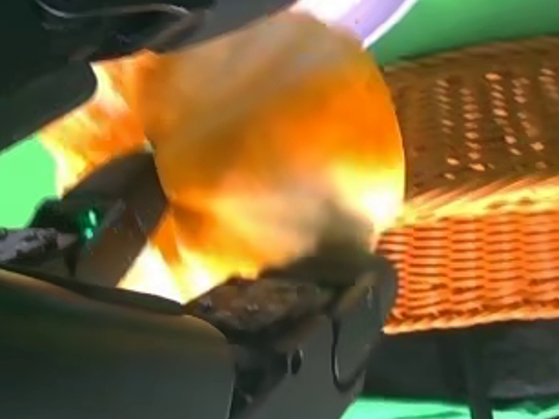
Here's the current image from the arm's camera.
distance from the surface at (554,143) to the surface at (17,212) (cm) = 28
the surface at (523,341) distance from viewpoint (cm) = 85
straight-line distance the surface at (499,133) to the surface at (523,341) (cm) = 65
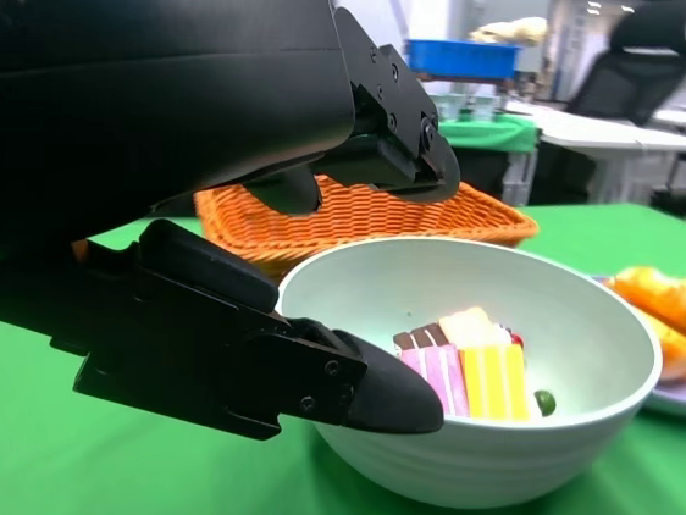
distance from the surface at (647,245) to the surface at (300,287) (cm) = 55
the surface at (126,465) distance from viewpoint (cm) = 27
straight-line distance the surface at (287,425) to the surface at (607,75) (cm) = 195
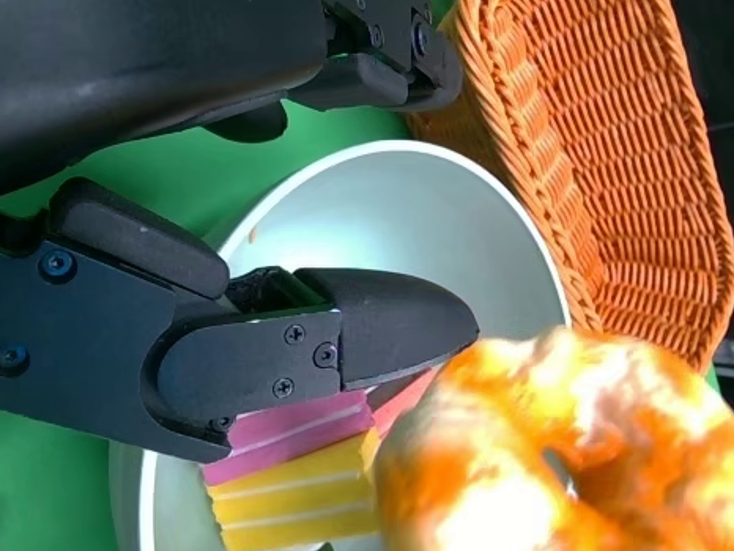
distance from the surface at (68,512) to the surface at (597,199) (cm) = 38
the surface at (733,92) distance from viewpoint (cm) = 77
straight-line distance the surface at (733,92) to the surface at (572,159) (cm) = 48
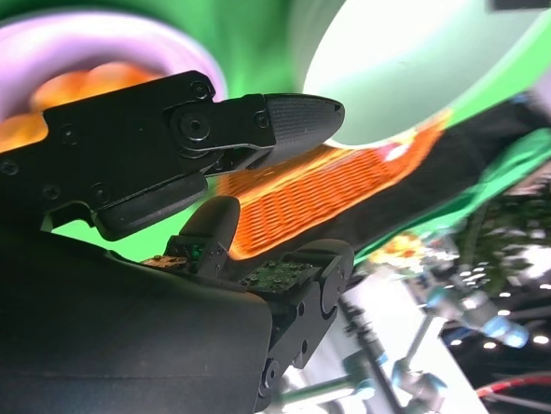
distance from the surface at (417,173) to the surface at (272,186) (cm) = 76
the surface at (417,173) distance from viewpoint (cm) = 98
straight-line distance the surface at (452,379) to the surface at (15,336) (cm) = 207
